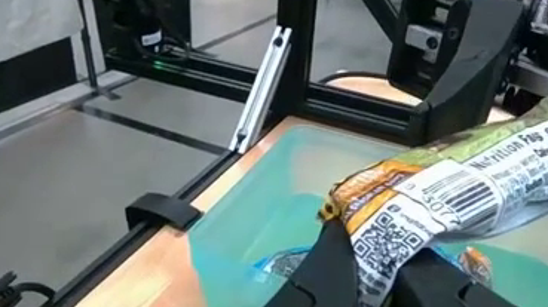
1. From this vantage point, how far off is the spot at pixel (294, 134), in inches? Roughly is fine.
17 in from the camera.
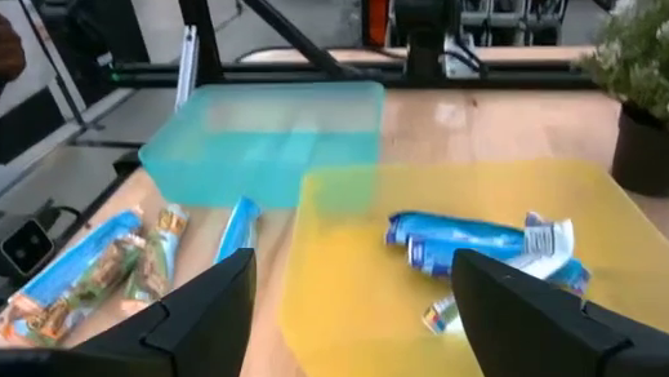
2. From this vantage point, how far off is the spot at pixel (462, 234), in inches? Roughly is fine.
14 in from the camera.
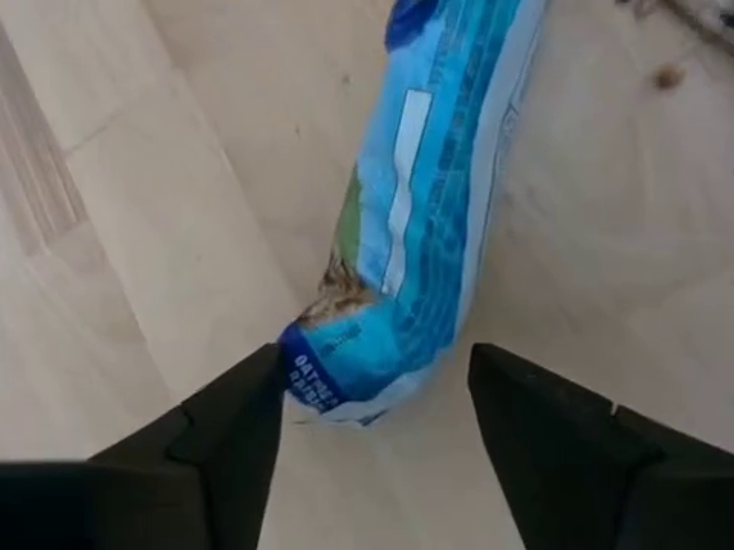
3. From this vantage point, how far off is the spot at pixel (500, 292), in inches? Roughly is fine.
5 in from the camera.
